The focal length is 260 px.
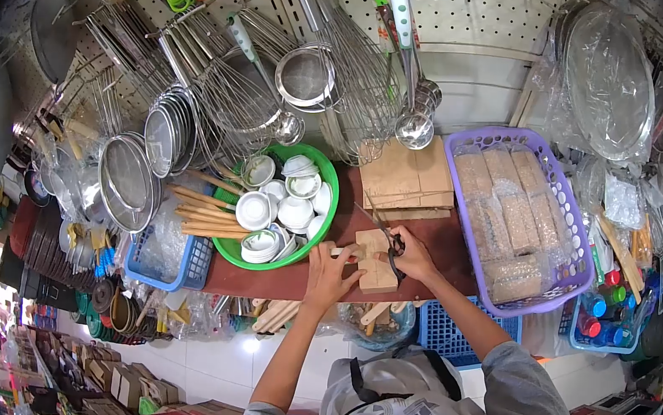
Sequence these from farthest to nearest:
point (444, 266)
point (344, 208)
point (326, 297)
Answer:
1. point (344, 208)
2. point (444, 266)
3. point (326, 297)

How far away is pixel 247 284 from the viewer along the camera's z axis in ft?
2.194

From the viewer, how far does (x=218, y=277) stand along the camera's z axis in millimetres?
703

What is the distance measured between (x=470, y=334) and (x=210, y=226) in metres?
0.604

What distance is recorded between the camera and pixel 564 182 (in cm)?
44.6

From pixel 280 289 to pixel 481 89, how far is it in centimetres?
73.8

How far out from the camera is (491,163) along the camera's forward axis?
565 millimetres

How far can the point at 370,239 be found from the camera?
1.865 feet

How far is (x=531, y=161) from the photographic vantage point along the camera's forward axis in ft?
1.751

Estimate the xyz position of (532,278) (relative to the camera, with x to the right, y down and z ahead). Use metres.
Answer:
(0.427, 0.146, 0.413)

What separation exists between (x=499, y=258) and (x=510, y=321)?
0.598m

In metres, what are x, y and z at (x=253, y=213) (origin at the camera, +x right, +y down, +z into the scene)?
(-0.178, 0.012, 0.576)

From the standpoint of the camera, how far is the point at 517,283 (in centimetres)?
42.1

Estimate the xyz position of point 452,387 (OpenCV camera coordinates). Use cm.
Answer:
(21.7, 32.3, 34.7)

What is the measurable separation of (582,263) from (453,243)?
0.408m

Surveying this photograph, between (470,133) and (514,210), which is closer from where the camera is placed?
(514,210)

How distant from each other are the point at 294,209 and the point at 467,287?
1.512 feet

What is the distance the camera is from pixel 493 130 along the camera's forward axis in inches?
23.09

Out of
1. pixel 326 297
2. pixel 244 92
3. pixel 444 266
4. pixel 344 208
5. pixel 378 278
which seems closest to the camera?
pixel 244 92

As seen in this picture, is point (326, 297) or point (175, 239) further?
point (175, 239)

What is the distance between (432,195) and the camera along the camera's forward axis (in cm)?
54.2

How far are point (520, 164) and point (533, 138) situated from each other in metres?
0.100
